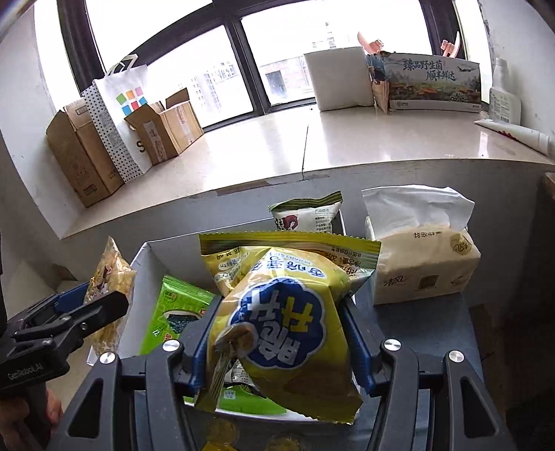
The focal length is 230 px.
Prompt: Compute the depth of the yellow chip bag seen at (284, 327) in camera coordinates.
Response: 7.9 cm

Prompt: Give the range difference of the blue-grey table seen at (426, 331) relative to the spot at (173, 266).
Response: -12.4 cm

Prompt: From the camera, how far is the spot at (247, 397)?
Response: 19.9 cm

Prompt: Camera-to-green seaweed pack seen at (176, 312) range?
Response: 24.3 cm

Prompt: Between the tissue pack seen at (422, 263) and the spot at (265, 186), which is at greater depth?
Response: the spot at (265, 186)

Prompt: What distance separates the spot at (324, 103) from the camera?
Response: 56.8 cm

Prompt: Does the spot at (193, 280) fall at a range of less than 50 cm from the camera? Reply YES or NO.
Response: YES

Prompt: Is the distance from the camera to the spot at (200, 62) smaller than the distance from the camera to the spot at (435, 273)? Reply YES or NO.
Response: NO

